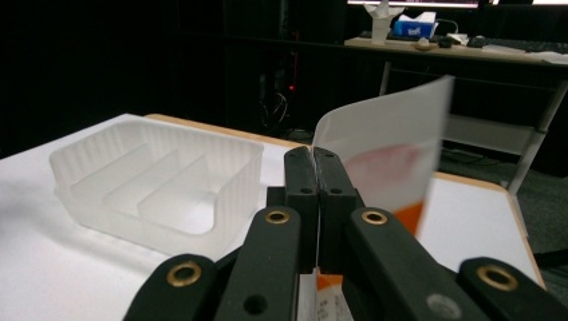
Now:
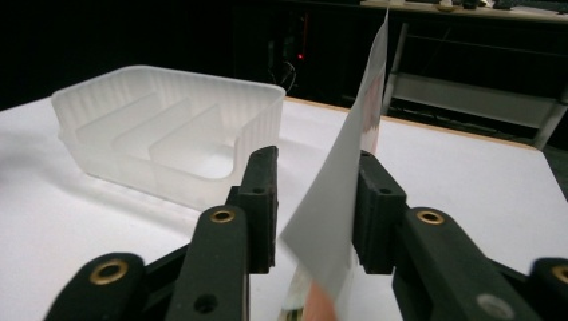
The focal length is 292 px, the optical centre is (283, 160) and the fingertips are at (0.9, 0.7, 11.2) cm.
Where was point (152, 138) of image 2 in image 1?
[141, 191]
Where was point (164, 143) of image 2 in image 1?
[152, 198]
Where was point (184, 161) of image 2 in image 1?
[171, 211]
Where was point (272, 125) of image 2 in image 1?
[253, 177]
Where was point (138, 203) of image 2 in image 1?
[127, 254]
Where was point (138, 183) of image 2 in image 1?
[128, 235]
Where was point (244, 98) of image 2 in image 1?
[228, 150]
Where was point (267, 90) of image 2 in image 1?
[250, 145]
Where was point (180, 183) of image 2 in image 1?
[165, 238]
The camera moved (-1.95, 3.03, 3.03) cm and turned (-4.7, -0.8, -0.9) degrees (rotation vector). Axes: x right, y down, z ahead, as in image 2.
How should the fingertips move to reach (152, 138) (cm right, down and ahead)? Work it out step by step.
Same point in image 1: (141, 191)
Lens distortion: small
Without the rotation = (141, 191) rotated by (4.7, 0.8, 0.9) degrees = (146, 165)
Parallax in y = 165 - 138 = 27 px
Pixels from centre = 165 - 160 = 5 px
Depth = (focal length × move down - pixels from centre × move ahead) / parallax = (292 × 3.03 - 5 × 3.03) / 27 = (884.76 - 15.15) / 27 = 869.61 / 27 = 32.2 cm
Right of the camera ≈ -14.6 cm
Down from the camera ≈ -2.4 cm
Offset = (right, down, depth) - fingertips = (-14.6, -2.4, 32.2) - (0.9, 0.7, 11.2) = (-15.5, -3.1, 21.0) cm
Would the fingertips close on that exact spot? no
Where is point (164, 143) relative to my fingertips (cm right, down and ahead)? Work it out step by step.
Same point in image 1: (152, 198)
Lens distortion: small
Without the rotation = (152, 198) rotated by (4.7, 0.8, 0.9) degrees = (157, 172)
Parallax in y = 172 - 143 = 29 px
Pixels from centre = 172 - 160 = 12 px
Depth = (focal length × move down - pixels from centre × move ahead) / parallax = (292 × 3.03 - 12 × 3.03) / 29 = (884.76 - 36.36) / 29 = 848.4 / 29 = 29.3 cm
Right of the camera = (x - centre x) × depth / focal length = (164 - 283) × 29.3 / 292 = -11.9 cm
Down from the camera = (y - centre y) × depth / focal length = (143 - 160) × 29.3 / 292 = -1.7 cm
Offset = (right, down, depth) - fingertips = (-11.9, -1.7, 29.3) - (0.9, 0.7, 11.2) = (-12.8, -2.4, 18.1) cm
Would the fingertips close on that exact spot? no
